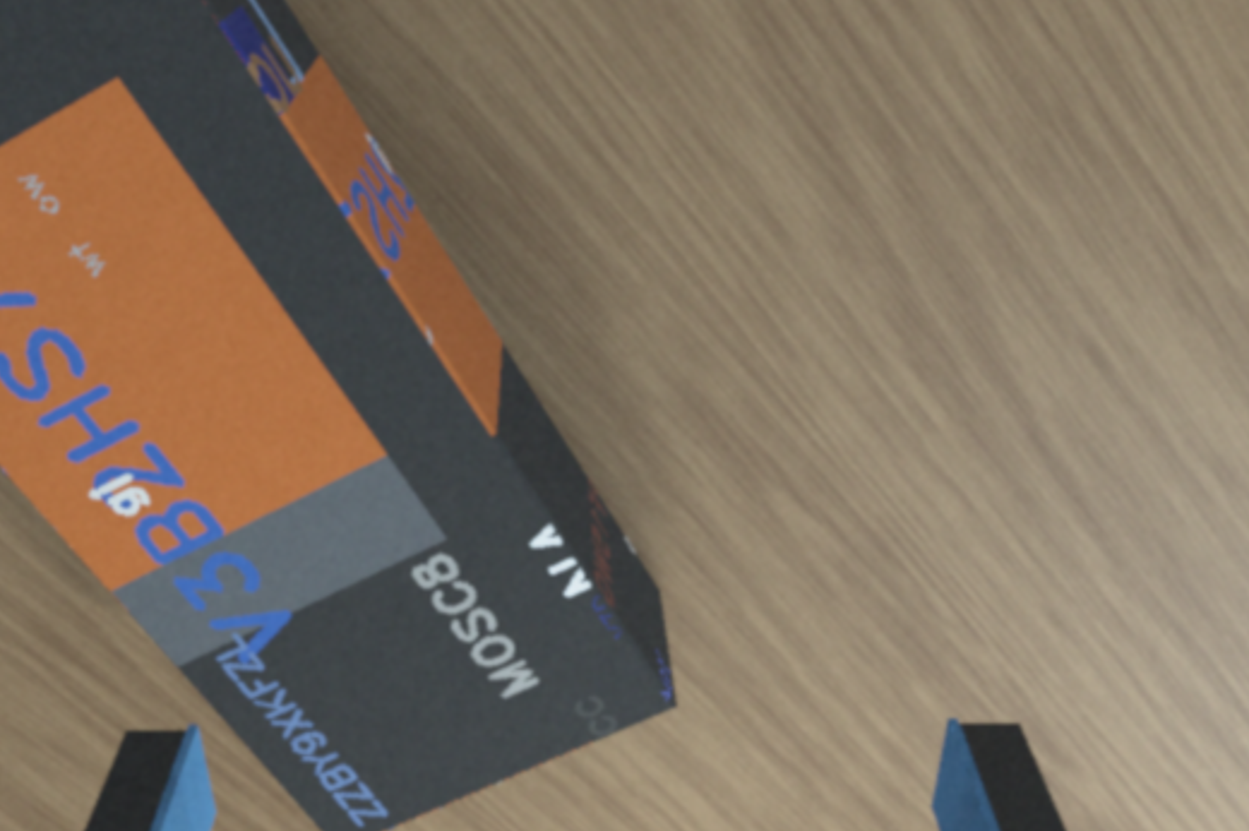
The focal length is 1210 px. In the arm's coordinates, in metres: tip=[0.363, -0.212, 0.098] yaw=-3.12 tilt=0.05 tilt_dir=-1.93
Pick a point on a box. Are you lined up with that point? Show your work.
Box: pixel (202, 325)
Spot straight below the gripper: (558, 334)
Gap right in the image ≈ -0.063 m
Gap up in the image ≈ 0.022 m
Image right, in the arm's axes = (cos(yaw), sin(yaw)) = (cos(-3.12), sin(-3.12)) = (-1.000, -0.022)
Image up, in the arm's axes = (-sin(yaw), cos(yaw)) = (0.022, -1.000)
Move = gap right · image right + gap up · image up = -0.063 · (-1.000, -0.022) + 0.022 · (0.022, -1.000) = (0.063, -0.021) m
Goal = tip + move = (0.363, -0.212) + (0.063, -0.021) = (0.426, -0.233) m
Length of the move = √(0.063² + (-0.021)²) = 0.066 m
Lined up (within 0.02 m)? 0.066 ≥ 0.02, so no
